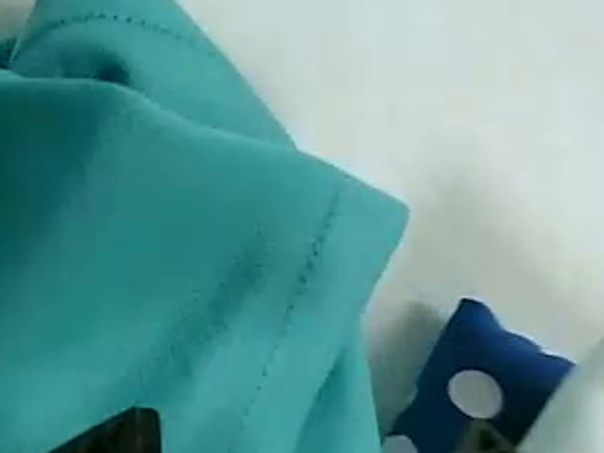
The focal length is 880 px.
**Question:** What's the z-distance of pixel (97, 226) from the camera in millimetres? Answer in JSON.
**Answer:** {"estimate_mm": 142}

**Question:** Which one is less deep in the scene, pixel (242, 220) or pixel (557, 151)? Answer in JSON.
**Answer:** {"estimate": "pixel (242, 220)"}

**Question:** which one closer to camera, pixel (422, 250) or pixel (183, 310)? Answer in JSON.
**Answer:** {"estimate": "pixel (183, 310)"}

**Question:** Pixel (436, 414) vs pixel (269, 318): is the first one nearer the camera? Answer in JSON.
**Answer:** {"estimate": false}

